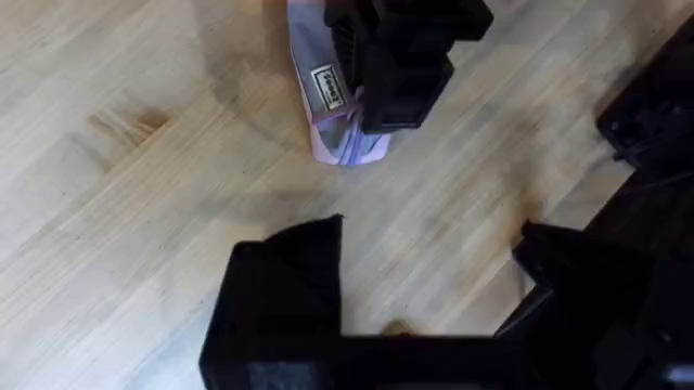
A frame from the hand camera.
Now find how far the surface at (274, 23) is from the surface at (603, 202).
15.1 inches.
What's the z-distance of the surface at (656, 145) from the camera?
15.9 inches.
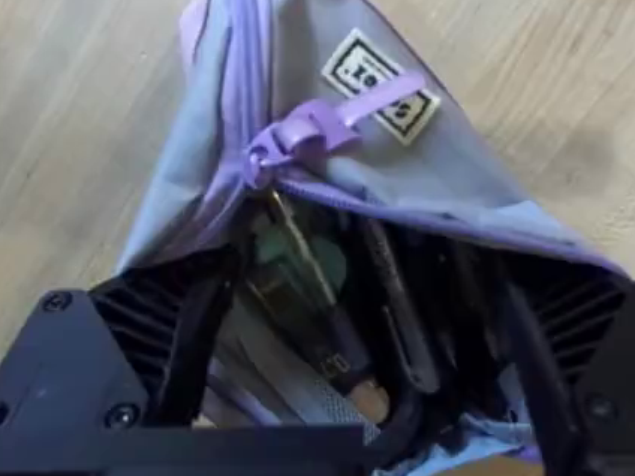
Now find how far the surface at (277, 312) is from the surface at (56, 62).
6.0 inches.
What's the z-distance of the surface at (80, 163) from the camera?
10.1 inches.
